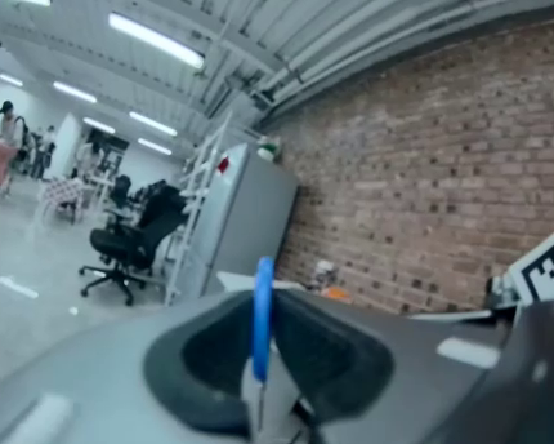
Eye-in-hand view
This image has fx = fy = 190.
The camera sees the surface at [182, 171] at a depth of 13.6 feet.
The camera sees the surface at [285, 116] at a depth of 7.0 feet.
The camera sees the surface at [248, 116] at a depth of 8.5 feet.
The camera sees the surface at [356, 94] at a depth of 4.3 feet.
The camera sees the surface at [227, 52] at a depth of 5.7 feet.
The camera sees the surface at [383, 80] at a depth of 3.6 feet.
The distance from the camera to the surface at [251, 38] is 5.0 feet.
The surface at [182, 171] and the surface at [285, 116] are 10.1 feet apart.
